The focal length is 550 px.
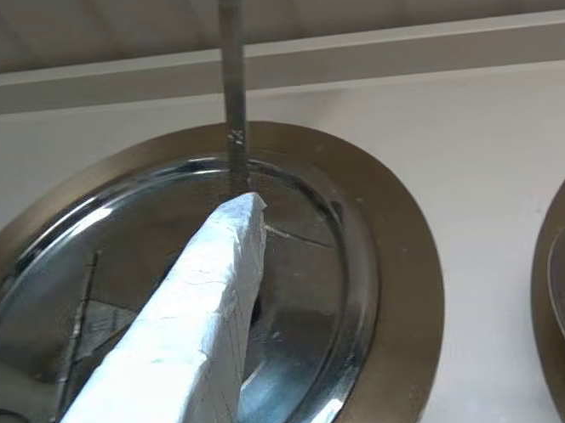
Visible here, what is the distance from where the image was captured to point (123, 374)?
7.7 cm

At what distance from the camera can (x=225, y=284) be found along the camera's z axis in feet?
0.308

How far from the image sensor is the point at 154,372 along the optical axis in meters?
0.077

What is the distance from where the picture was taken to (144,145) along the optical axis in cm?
36.0

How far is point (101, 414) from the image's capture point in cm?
7.1

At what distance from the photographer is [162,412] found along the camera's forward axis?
0.231 feet

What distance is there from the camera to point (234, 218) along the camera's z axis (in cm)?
11.3

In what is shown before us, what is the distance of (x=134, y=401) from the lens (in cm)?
7.2

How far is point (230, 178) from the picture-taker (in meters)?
0.313
